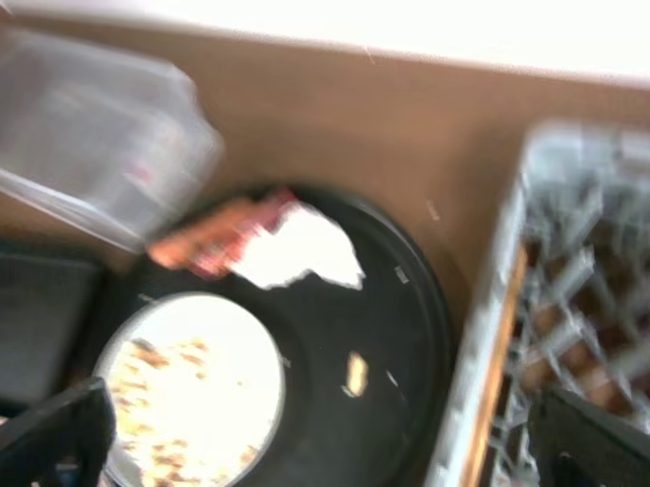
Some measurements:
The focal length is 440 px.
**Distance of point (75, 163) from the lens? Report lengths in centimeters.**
Maybe 60.5 cm.

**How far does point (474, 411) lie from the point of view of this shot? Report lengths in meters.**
0.293 m from the camera.

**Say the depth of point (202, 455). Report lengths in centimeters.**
Estimated at 39.2 cm.

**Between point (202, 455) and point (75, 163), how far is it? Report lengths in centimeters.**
Estimated: 44.3 cm.

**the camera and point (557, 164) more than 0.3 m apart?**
Yes

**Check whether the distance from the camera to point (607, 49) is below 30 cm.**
No

